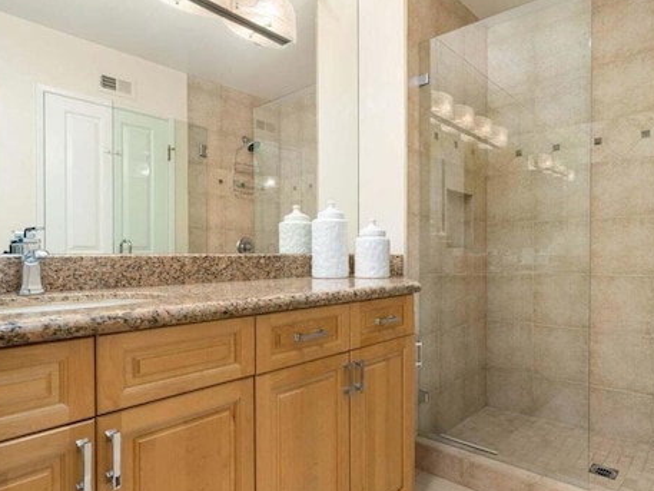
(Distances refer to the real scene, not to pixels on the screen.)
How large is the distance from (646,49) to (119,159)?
94.7 inches

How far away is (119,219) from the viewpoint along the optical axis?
138 centimetres

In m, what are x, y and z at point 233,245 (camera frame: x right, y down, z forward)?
(-0.35, 0.00, 1.64)

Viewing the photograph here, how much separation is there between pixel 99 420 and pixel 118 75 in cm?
111

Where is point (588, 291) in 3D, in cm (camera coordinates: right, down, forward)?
(123, 22, 177)

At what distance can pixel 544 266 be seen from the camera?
6.33 feet

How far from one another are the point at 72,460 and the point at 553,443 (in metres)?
1.84

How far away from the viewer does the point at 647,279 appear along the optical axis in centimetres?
184

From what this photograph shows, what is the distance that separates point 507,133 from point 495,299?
87 centimetres

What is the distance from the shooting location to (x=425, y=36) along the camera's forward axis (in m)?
1.98

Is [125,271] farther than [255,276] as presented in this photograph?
No

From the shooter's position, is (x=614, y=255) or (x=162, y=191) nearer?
(x=162, y=191)

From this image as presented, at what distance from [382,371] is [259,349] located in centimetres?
49

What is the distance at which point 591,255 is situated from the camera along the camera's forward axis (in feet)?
6.62

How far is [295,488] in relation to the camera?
3.35 ft

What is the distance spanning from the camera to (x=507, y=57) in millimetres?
1988

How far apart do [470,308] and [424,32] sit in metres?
1.40

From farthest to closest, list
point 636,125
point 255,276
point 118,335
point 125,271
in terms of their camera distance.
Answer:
1. point 636,125
2. point 255,276
3. point 125,271
4. point 118,335

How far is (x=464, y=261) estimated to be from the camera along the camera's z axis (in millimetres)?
2063

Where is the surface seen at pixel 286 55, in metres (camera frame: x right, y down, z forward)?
(-0.17, -0.86, 1.91)

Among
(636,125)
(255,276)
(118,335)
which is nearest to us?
(118,335)

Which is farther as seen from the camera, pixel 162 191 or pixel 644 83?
pixel 644 83

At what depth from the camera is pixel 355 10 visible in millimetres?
2065
